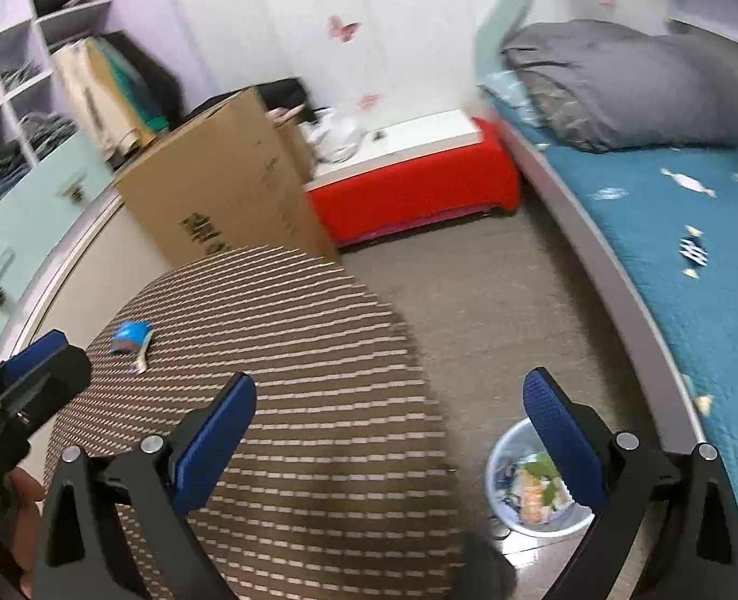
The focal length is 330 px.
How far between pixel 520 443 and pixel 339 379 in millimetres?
559

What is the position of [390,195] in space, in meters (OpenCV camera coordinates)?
(0.080, -0.396, 1.214)

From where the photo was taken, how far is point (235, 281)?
1.154ft

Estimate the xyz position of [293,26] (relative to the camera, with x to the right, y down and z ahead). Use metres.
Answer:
(-0.333, -1.100, 0.990)

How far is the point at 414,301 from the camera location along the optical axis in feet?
3.887

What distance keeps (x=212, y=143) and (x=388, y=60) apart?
34.18 inches

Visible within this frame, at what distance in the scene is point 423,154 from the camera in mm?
1133

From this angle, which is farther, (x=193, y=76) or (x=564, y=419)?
(x=193, y=76)

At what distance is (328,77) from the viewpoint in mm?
1178

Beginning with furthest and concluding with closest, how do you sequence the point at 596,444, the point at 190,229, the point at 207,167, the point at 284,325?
the point at 190,229 → the point at 207,167 → the point at 284,325 → the point at 596,444

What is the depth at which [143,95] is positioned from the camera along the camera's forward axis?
80.6 centimetres

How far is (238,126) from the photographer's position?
0.776 metres

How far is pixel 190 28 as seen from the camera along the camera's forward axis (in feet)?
3.027

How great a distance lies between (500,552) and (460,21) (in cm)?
178.1

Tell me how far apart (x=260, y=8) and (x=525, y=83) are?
3.578ft

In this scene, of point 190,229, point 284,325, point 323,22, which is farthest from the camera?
point 323,22

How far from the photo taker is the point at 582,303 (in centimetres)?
92.4

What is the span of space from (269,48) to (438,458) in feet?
4.957

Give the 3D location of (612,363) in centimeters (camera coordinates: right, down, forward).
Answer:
(69.9, 19.7, 76.6)

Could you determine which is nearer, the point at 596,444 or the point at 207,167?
the point at 596,444

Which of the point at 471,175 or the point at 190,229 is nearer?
the point at 190,229

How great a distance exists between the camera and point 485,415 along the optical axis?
844 millimetres

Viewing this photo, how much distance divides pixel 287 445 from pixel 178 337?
0.673 ft
